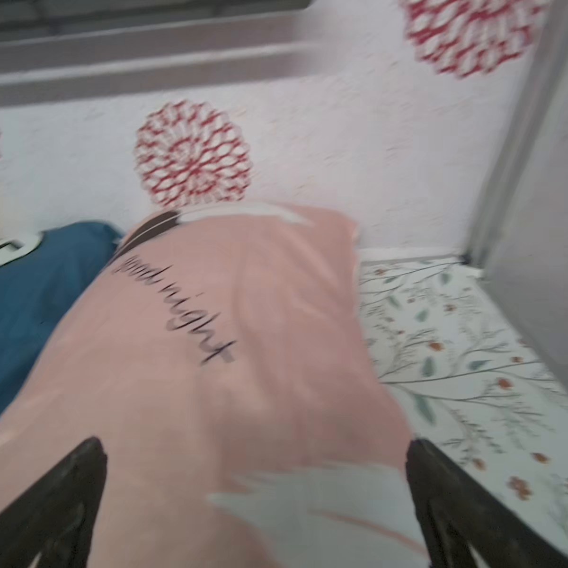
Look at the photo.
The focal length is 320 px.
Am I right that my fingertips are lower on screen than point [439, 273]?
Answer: Yes.
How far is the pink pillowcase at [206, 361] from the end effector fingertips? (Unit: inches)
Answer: 5.6 inches.
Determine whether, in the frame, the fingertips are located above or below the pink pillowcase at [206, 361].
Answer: Below.
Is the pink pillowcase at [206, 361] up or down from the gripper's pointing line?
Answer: Down.
